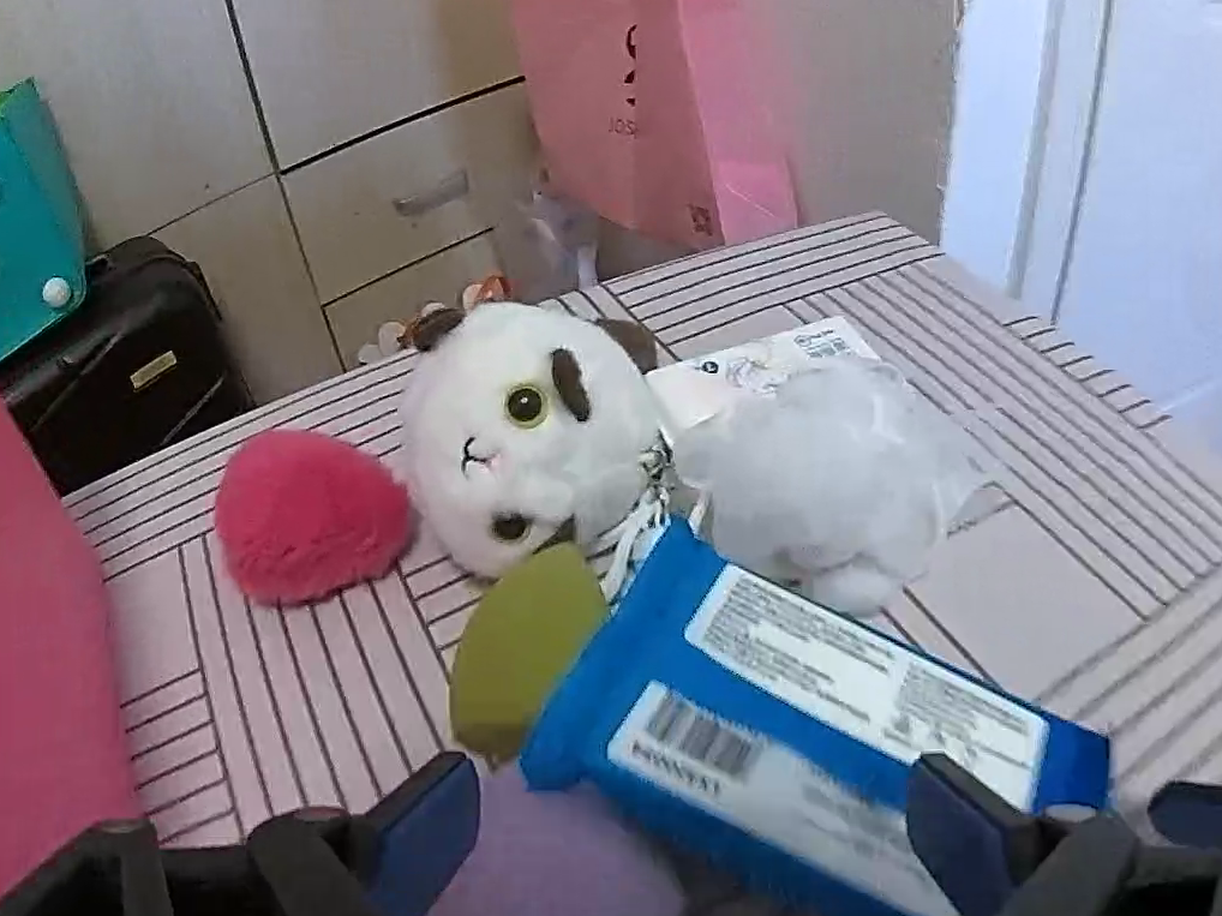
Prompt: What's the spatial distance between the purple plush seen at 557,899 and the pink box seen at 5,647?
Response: It's about 14.2 cm.

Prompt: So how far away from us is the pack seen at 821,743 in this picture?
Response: It's about 19.0 cm away.

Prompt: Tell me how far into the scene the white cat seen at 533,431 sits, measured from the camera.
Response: Approximately 22.4 cm.

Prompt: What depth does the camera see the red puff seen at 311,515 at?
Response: Around 24.6 cm.

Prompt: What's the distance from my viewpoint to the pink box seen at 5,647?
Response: 16.5 cm from the camera.

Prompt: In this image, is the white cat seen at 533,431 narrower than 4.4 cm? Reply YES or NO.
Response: NO

